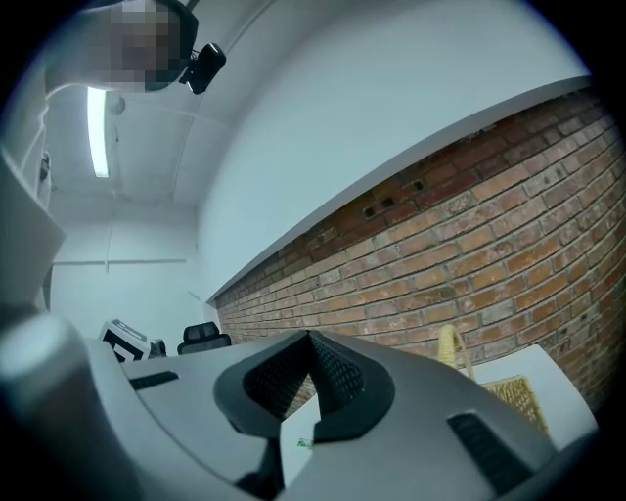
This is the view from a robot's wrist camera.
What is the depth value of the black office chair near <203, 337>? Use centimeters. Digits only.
114.4
